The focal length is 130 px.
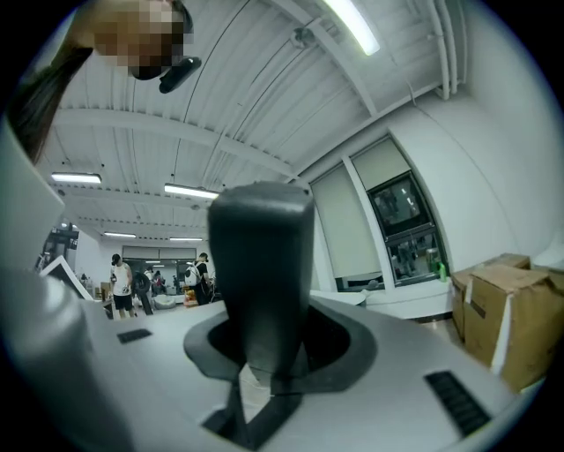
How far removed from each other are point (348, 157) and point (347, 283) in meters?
2.252

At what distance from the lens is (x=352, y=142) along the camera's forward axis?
174.7 cm

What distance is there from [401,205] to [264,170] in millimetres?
2361

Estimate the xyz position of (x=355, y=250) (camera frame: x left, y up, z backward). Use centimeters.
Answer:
(-108.3, -34.1, -183.0)

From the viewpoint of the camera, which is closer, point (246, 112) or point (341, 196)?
point (246, 112)

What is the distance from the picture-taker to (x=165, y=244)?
3533 millimetres

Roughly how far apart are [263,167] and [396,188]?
2218mm

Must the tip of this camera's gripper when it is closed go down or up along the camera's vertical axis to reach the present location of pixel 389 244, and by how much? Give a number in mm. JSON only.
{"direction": "down", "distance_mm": 177}

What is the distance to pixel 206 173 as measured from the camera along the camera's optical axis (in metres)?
1.878

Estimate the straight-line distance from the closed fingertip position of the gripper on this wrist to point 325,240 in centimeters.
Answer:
224.0

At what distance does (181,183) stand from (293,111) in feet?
7.740

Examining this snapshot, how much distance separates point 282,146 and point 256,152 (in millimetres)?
428

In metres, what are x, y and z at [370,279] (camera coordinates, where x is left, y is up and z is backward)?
(-1.541, -0.915, -2.010)

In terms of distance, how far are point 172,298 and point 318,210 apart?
5959mm

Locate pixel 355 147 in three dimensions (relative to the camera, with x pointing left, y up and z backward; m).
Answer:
(-1.145, 1.258, -1.766)

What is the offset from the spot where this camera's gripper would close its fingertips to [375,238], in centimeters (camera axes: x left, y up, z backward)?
(-120.9, -9.4, -141.0)

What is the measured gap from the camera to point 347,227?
1951mm

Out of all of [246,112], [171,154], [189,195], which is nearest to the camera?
[246,112]

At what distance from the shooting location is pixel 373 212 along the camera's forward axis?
1.573 m

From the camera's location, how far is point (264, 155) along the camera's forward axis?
2.021m

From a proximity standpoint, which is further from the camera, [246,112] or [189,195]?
[189,195]

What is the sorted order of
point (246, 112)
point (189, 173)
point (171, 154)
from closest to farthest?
point (246, 112) → point (171, 154) → point (189, 173)

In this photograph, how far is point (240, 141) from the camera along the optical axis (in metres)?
1.737

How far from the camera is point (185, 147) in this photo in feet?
5.036

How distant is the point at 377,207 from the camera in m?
1.699

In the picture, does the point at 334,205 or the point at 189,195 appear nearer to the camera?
the point at 334,205

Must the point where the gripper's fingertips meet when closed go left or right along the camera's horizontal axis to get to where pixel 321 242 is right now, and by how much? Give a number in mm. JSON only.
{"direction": "right", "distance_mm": 632}
